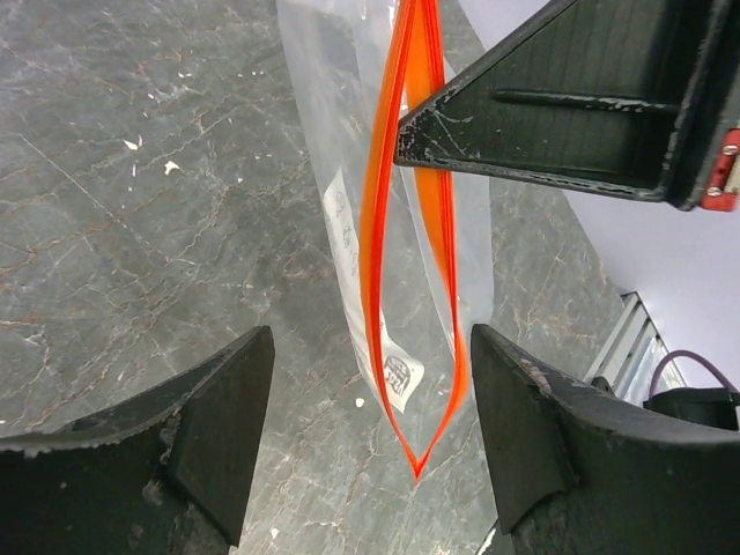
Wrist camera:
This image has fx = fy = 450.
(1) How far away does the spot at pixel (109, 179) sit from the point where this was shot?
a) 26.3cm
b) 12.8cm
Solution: a) 26.3cm
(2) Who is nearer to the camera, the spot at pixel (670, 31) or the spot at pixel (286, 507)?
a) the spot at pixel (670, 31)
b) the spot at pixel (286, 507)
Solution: a) the spot at pixel (670, 31)
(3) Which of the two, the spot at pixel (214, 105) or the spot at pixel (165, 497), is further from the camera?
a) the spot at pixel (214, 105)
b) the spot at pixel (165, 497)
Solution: a) the spot at pixel (214, 105)
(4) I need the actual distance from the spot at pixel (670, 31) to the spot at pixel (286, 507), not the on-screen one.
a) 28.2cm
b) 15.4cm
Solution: a) 28.2cm
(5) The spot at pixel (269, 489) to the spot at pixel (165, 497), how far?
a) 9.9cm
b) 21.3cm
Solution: b) 21.3cm
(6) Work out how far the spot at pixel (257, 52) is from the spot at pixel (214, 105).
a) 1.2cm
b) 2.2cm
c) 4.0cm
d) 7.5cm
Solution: d) 7.5cm
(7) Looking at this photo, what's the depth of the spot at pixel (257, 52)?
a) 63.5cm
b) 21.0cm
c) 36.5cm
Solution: c) 36.5cm
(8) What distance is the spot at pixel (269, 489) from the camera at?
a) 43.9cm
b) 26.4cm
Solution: b) 26.4cm
